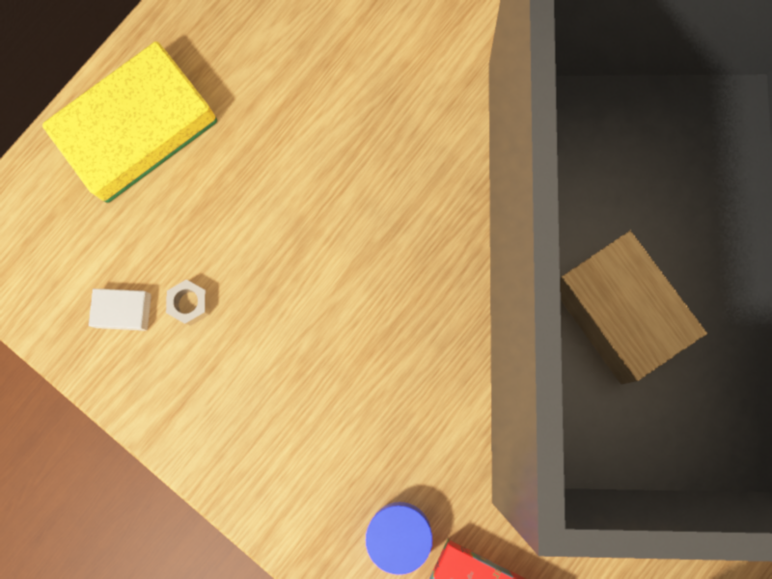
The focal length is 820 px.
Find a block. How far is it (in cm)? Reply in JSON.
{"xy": [120, 309], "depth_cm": 54.8}
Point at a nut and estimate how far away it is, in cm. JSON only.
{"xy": [177, 296], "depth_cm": 55.2}
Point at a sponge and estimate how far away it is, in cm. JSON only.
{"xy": [129, 123], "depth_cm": 55.4}
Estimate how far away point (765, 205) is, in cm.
55.0
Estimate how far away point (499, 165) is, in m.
0.49
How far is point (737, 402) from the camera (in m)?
0.53
